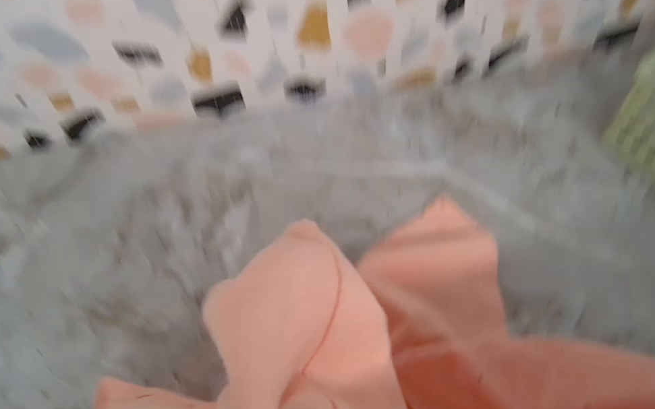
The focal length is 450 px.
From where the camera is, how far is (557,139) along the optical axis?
0.511 metres

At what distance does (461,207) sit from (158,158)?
0.304m

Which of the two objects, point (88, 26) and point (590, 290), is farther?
point (590, 290)

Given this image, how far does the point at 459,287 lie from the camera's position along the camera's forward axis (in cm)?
39.7

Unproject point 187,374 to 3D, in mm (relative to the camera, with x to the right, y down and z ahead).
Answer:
(-110, 124, 344)

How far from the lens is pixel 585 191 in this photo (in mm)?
478

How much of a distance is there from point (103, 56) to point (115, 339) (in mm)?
248

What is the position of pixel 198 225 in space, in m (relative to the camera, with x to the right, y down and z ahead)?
(-0.122, 0.019, 0.411)

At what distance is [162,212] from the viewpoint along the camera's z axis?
41.4cm

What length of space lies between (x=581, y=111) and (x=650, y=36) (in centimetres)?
18.6

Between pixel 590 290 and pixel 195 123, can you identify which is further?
pixel 195 123

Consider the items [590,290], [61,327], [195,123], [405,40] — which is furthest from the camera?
[405,40]

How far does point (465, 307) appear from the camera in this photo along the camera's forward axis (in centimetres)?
38.4

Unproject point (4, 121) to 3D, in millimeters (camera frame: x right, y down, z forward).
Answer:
(-335, -80, 430)

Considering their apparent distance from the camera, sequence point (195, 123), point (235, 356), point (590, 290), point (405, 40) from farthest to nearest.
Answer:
point (405, 40)
point (195, 123)
point (590, 290)
point (235, 356)

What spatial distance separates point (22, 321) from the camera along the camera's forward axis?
0.349 m

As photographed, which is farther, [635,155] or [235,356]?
[635,155]

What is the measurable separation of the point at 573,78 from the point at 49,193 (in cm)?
58.8

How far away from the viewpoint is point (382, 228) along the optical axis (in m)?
0.432

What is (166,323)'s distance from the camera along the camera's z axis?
362 mm

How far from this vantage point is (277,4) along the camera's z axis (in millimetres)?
430

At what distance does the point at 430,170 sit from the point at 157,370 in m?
0.309

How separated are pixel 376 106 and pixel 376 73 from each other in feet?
0.165
